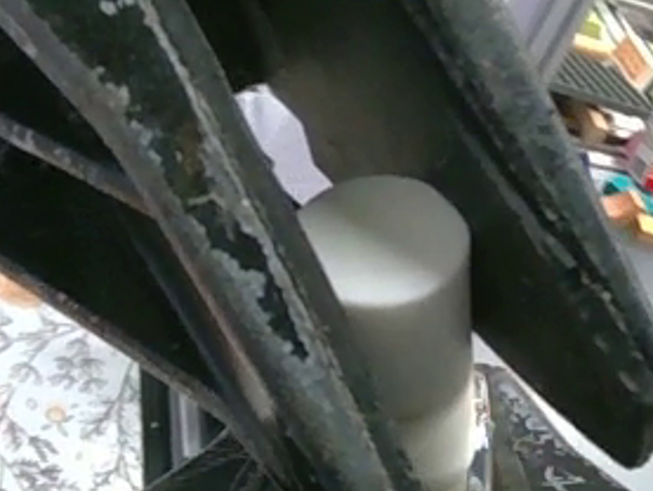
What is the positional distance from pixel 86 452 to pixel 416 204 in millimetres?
485

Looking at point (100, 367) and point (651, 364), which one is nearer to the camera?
point (651, 364)

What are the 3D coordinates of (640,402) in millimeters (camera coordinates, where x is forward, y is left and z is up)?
(76, -24, -12)

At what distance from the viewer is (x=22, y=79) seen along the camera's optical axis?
0.102 metres

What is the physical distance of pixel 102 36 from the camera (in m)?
0.074

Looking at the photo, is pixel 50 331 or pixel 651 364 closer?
pixel 651 364

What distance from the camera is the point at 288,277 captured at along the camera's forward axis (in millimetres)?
73

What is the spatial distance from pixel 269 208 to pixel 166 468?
49.9 cm

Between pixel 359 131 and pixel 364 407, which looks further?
pixel 359 131

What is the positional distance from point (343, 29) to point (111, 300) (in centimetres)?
3.7

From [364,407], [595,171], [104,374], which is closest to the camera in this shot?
[364,407]

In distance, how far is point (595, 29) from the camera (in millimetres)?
1163

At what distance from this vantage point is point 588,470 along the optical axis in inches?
4.03

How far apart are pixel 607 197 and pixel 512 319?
2.759 feet

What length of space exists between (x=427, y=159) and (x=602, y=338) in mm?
22

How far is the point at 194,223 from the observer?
7.3 cm

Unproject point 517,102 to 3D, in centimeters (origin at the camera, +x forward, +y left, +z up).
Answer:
(7.6, -1.5, 1.1)

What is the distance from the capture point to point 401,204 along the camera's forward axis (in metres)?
0.088

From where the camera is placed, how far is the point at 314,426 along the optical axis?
7.1 cm

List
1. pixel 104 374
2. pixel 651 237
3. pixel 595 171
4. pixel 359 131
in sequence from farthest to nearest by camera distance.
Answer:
1. pixel 595 171
2. pixel 651 237
3. pixel 104 374
4. pixel 359 131

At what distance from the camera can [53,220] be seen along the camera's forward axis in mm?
117

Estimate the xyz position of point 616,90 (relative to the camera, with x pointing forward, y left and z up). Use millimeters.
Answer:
(1043, -305, 162)
